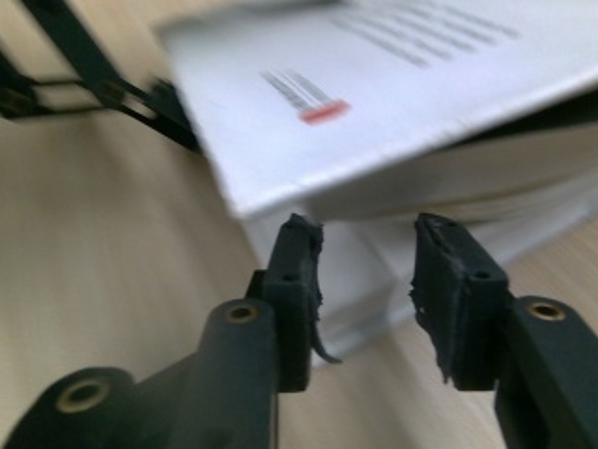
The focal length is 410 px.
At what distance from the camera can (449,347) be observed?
0.076 metres

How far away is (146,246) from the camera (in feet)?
0.529

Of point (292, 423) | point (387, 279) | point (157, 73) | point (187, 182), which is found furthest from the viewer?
point (157, 73)

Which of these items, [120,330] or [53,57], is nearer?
[120,330]

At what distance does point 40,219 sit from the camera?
17.3 cm

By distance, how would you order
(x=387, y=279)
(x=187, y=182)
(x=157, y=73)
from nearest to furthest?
(x=387, y=279), (x=187, y=182), (x=157, y=73)

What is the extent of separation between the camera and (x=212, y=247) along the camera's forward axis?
6.21 inches

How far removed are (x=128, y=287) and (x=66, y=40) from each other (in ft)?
0.273

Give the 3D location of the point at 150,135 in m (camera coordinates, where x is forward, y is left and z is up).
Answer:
(0.192, 0.067, 0.041)

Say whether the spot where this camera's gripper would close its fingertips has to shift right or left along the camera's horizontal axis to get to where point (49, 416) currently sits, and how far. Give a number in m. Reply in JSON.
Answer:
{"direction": "left", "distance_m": 0.050}

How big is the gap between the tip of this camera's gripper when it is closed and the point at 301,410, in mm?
55

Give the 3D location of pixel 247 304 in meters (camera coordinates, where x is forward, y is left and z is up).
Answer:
(0.072, 0.009, -0.014)

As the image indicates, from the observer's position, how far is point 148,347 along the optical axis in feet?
0.462

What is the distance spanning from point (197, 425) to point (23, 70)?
0.246 m

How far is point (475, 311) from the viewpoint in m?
0.069

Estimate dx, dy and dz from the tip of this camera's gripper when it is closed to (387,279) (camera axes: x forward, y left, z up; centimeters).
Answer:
(3.2, -1.4, -1.3)

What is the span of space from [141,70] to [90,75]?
8.7 cm

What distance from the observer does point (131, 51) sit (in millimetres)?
225

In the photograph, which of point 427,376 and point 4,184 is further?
point 4,184

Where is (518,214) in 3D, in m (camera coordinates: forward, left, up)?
(0.147, -0.083, 0.004)

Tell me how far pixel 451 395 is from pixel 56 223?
0.530 ft

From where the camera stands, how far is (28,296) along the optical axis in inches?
6.12

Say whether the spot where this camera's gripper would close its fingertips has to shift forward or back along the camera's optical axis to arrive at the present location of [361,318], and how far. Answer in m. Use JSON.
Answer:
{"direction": "forward", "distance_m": 0.026}

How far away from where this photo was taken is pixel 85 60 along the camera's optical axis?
0.440 feet

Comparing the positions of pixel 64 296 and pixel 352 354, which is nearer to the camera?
pixel 352 354

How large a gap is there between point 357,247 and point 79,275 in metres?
0.104
